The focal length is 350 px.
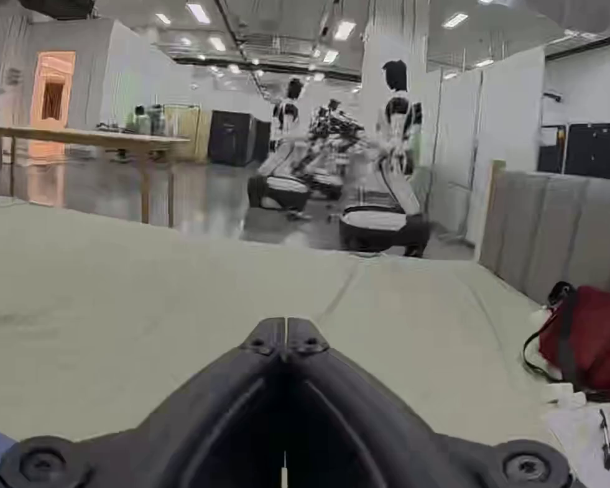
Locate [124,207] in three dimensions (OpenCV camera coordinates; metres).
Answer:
(-1.937, -0.327, 3.447)

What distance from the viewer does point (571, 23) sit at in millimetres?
870

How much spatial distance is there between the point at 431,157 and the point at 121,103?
648.9cm

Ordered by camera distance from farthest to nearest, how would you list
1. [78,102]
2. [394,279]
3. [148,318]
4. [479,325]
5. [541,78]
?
[78,102]
[541,78]
[394,279]
[479,325]
[148,318]

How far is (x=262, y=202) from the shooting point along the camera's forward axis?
4028mm

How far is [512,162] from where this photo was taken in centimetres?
255.5

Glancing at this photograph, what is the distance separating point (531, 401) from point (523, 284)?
1.767 ft

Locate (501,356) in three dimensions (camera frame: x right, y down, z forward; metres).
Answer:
(0.371, 0.229, 0.598)

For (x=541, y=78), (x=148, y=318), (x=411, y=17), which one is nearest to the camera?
(x=148, y=318)

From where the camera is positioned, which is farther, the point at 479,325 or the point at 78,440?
the point at 479,325

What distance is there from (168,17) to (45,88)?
3674mm

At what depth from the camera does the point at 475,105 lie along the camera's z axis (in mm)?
3126

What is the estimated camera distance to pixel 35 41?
5.390 metres

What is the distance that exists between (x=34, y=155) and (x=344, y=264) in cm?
770.4

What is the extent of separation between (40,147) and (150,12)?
455.3 centimetres

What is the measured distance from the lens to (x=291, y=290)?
0.843 meters

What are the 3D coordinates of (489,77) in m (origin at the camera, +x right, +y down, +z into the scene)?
(1.813, -1.515, 2.826)

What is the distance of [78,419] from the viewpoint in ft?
1.116

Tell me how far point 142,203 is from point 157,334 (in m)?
1.658

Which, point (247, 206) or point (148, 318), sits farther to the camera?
point (247, 206)

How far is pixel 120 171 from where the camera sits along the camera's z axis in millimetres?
5803

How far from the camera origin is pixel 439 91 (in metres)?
4.000
